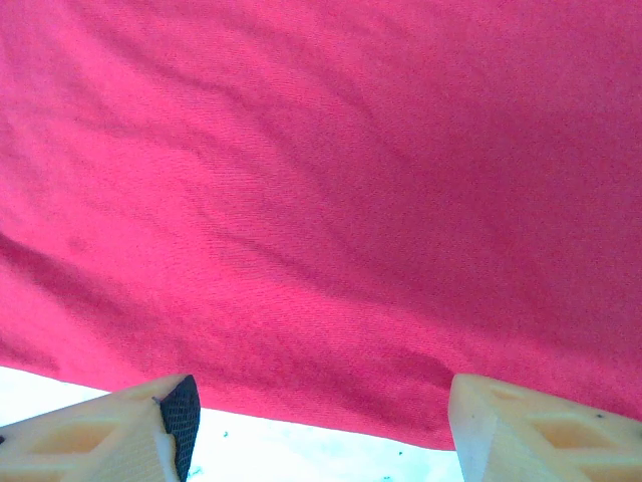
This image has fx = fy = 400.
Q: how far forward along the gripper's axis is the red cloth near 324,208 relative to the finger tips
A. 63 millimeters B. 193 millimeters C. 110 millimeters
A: A.
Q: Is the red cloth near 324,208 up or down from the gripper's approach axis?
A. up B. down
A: A.
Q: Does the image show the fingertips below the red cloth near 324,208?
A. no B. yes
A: B.
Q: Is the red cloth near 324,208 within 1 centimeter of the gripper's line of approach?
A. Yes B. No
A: B.
